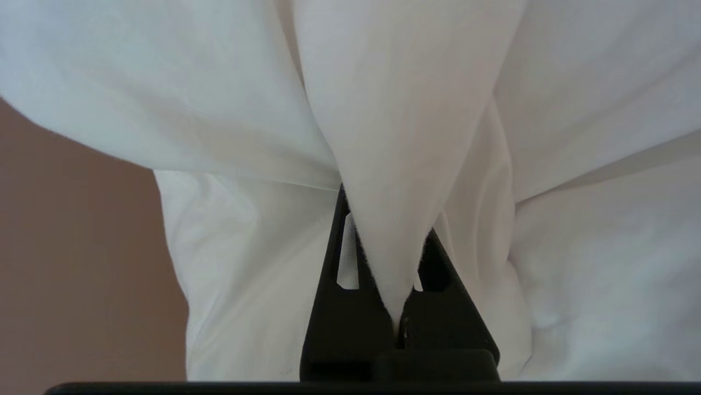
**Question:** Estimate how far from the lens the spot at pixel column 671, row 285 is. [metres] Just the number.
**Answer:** 0.129

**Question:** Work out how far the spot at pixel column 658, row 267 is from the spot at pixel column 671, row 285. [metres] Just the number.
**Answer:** 0.007

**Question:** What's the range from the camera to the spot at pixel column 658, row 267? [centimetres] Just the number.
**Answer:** 13.1

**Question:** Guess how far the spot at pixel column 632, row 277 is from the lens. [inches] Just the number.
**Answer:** 5.4

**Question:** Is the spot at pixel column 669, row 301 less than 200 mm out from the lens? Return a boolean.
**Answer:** True

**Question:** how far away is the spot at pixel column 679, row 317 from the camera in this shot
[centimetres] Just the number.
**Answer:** 12.7

